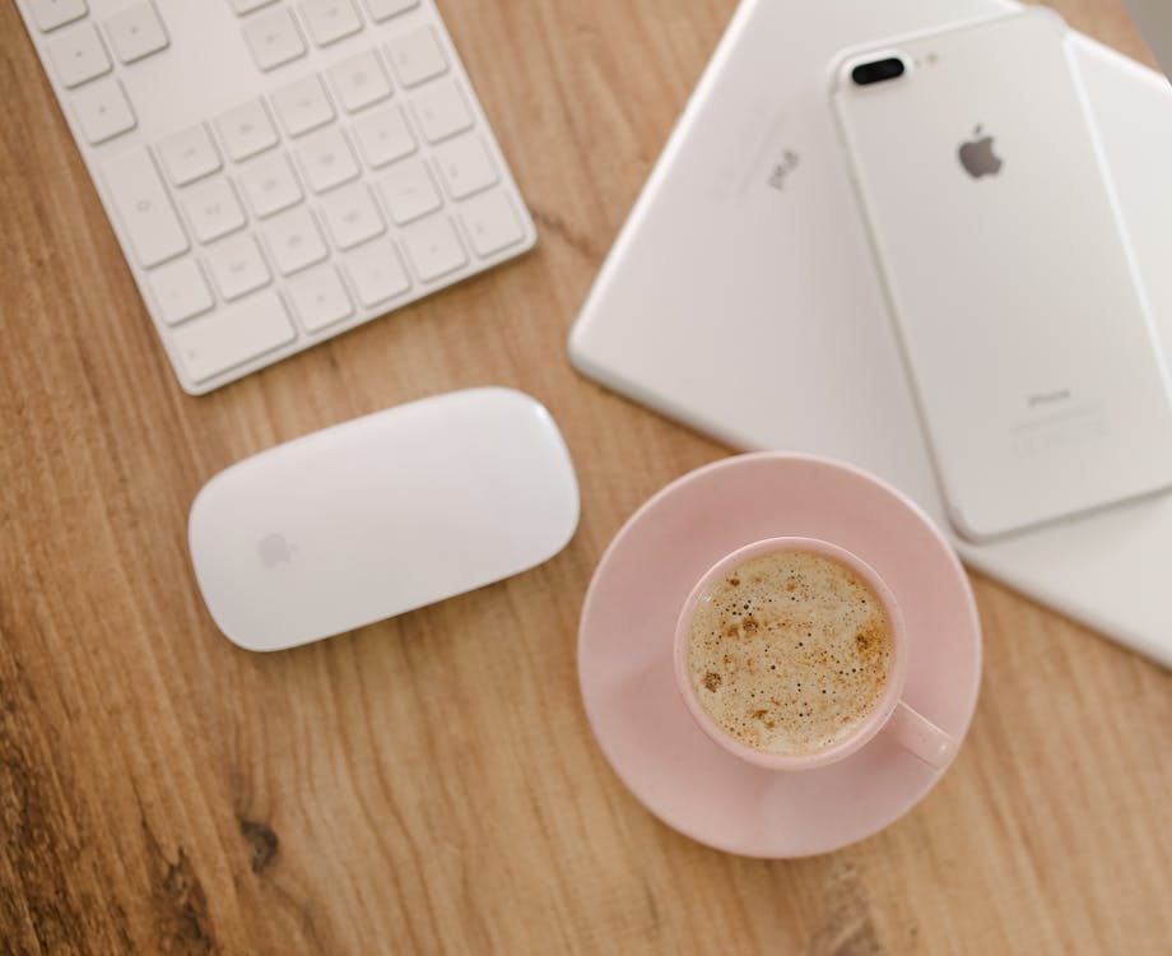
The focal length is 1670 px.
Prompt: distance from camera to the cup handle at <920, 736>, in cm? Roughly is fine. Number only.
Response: 46

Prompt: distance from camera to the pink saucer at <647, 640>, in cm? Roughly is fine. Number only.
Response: 49

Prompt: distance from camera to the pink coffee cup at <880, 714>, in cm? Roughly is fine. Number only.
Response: 45

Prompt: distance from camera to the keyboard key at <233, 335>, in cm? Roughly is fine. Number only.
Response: 50

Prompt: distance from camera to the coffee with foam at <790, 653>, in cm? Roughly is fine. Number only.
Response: 47

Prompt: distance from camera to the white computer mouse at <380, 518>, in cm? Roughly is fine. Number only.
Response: 48

